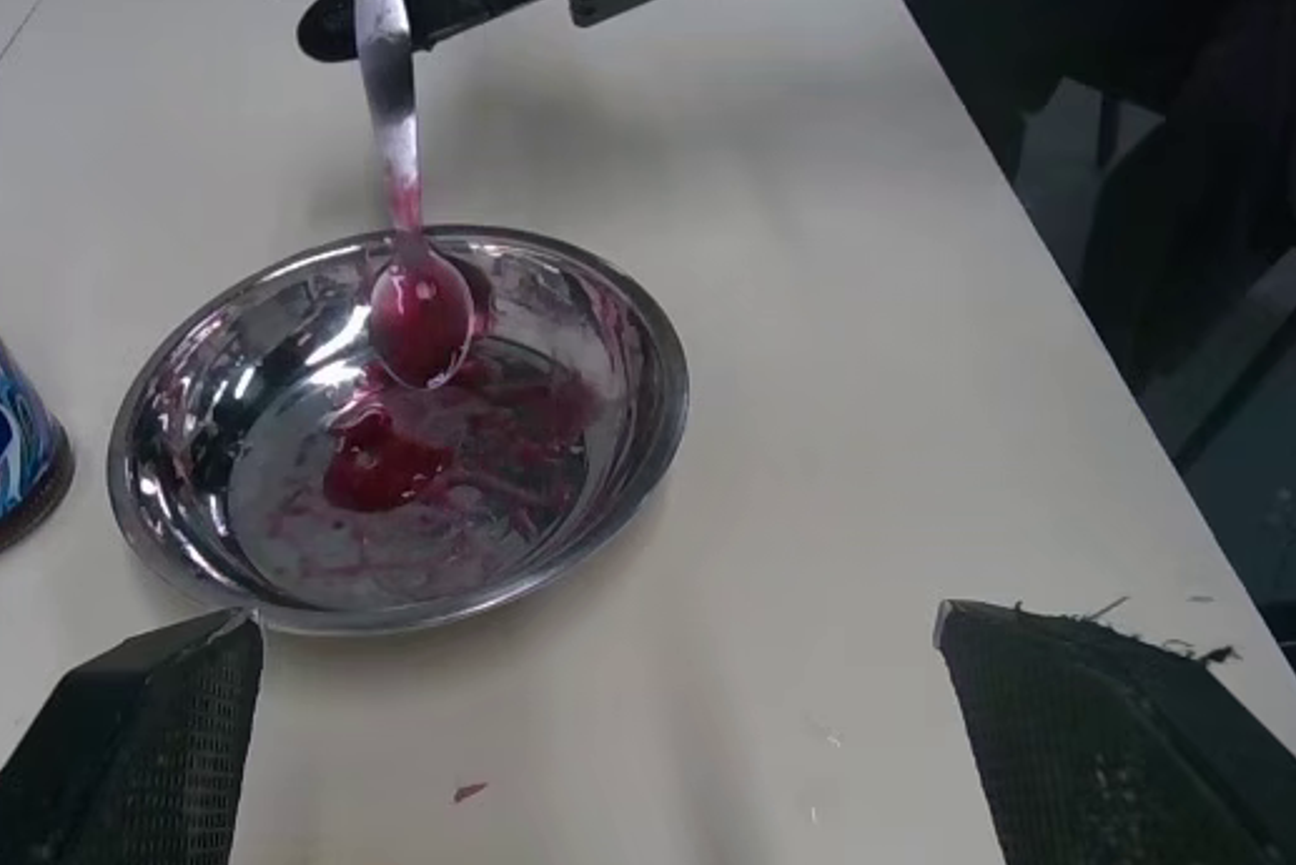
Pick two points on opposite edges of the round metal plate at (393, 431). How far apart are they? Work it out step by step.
True size ~ 14.0 cm
Opposite edges: (108, 464), (686, 398)
Size in the image = sqrt((686 - 108)**2 + (464 - 398)**2) = 582 px
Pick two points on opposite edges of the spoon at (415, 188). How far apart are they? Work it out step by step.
True size ~ 9.1 cm
Opposite edges: (409, 28), (423, 386)
Size in the image = sqrt((423 - 409)**2 + (386 - 28)**2) = 358 px
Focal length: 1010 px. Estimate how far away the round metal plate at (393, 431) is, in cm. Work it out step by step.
Depth = focal length * true size / size in the image = 1010 * 14.0 / 582 = 24.3 cm
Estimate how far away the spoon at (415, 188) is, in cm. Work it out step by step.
Depth = focal length * true size / size in the image = 1010 * 9.1 / 358 = 25.7 cm
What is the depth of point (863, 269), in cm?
29.5
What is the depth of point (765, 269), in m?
0.299
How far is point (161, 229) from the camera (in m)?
0.352
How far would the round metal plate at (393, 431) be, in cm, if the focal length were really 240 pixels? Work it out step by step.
Depth = focal length * true size / size in the image = 240 * 14.0 / 582 = 5.8 cm
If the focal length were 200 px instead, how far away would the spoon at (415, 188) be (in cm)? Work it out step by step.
Depth = focal length * true size / size in the image = 200 * 9.1 / 358 = 5.1 cm
